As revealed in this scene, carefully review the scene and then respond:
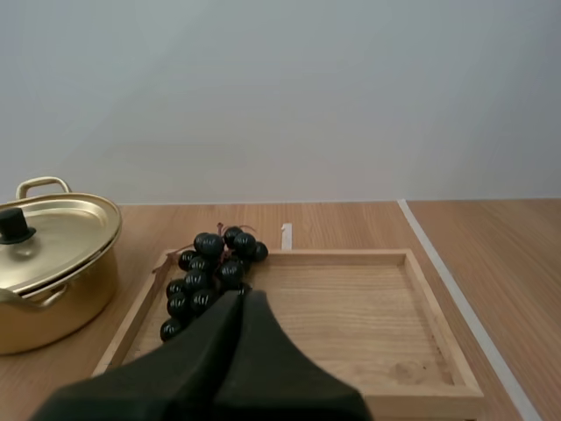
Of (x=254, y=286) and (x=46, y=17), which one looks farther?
(x=46, y=17)

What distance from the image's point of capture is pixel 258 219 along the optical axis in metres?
0.46

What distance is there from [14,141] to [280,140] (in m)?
0.37

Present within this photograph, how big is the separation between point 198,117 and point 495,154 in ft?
1.32

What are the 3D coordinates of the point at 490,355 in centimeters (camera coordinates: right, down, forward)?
(16.4, 11.2, 26.6)

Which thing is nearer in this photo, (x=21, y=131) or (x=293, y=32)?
(x=293, y=32)

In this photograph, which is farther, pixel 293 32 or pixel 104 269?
pixel 293 32

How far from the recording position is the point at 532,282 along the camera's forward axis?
1.102 ft

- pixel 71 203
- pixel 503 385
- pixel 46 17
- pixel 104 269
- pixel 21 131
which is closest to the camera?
pixel 503 385

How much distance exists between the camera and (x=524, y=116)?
16.99 inches

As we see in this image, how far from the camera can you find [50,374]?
26.4 centimetres

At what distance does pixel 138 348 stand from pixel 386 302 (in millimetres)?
215

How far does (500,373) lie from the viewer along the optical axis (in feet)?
0.83

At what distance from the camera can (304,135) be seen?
0.45 metres

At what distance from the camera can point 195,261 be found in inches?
11.41

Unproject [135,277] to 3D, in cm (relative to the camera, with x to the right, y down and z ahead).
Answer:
(-15.9, 6.9, 36.5)

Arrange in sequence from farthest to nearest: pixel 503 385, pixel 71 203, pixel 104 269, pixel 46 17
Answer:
pixel 46 17, pixel 71 203, pixel 104 269, pixel 503 385

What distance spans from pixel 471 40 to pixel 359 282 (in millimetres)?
308

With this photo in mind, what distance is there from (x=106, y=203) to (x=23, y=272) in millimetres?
110

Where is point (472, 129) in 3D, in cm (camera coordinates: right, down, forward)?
(24.8, -11.1, 44.2)

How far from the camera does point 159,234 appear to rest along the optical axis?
0.44m

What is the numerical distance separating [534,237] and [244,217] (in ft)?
1.19

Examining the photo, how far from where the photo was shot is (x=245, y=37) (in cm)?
39.3
